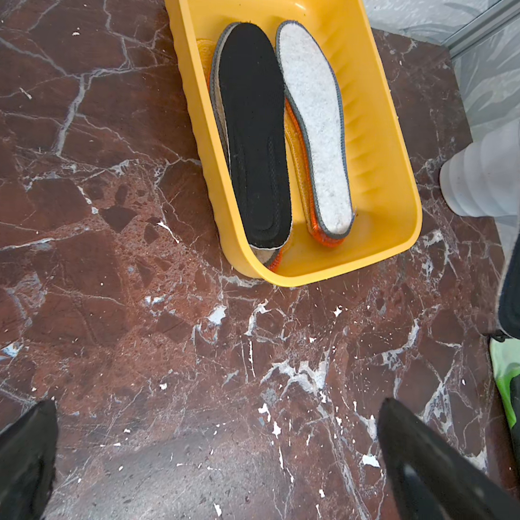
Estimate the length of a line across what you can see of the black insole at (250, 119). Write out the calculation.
Physical size ≈ 23.7 cm
Endpoints: (245, 23), (258, 247)
Size in the image = √((258 - 245)² + (247 - 23)²) = 224 px
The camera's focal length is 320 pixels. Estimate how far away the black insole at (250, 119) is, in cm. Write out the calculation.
Distance from the camera = focal length · physical size / size in the image = 320 · 23.7 / 224 = 33.9 cm
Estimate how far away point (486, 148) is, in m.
0.45
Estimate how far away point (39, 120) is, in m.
0.28
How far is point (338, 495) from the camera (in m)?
0.34
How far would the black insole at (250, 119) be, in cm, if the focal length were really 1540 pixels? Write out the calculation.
Distance from the camera = focal length · physical size / size in the image = 1540 · 23.7 / 224 = 162.9 cm
